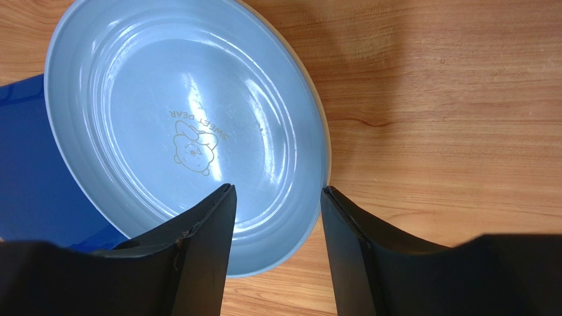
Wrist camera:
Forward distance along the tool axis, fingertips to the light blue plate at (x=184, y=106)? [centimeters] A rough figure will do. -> 7 centimeters
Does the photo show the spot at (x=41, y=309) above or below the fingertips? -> below
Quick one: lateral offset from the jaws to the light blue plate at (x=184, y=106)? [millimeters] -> 63 millimeters to the left
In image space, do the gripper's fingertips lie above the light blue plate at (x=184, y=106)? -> no
